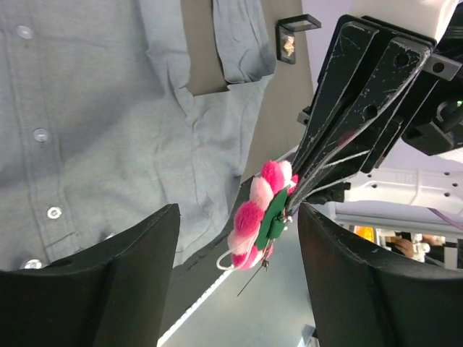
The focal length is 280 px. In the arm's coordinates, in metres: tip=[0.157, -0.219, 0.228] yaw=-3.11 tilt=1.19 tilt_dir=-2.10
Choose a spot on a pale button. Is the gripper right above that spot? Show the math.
Pale button: at (55, 212)
Where the gripper would land: (236, 210)
Gap right in the image ≈ -0.012 m
Gap up in the image ≈ -0.014 m
Image right, in the arm's axes = (cos(yaw), sin(yaw)) = (cos(-3.11), sin(-3.11)) = (-1.000, -0.032)
Image up, in the arm's axes = (-sin(yaw), cos(yaw)) = (0.032, -1.000)
Move = gap right · image right + gap up · image up = -0.012 · (-1.000, -0.032) + (-0.014) · (0.032, -1.000) = (0.012, 0.014) m
New position = tip + move = (0.157, -0.219) + (0.012, 0.014) = (0.169, -0.205) m
Length of the move = √(0.012² + 0.014²) = 0.018 m
Lined up (within 0.02 m)? 0.018 < 0.02, so yes
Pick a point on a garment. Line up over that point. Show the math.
Garment: at (108, 141)
Where the gripper would land: (236, 210)
Gap right in the image ≈ 0.029 m (measured parallel to the ground, though from here the point appears left of the landing spot)
Gap up in the image ≈ 0.059 m
Image right, in the arm's axes = (cos(yaw), sin(yaw)) = (cos(-3.11), sin(-3.11)) = (-1.000, -0.032)
Image up, in the arm's axes = (-sin(yaw), cos(yaw)) = (0.032, -1.000)
Move = gap right · image right + gap up · image up = 0.029 · (-1.000, -0.032) + 0.059 · (0.032, -1.000) = (-0.027, -0.060) m
New position = tip + move = (0.157, -0.219) + (-0.027, -0.060) = (0.130, -0.279) m
Length of the move = √((-0.027)² + (-0.060)²) = 0.066 m
Lined up before the move (within 0.02 m)? 0.066 ≥ 0.02, so no
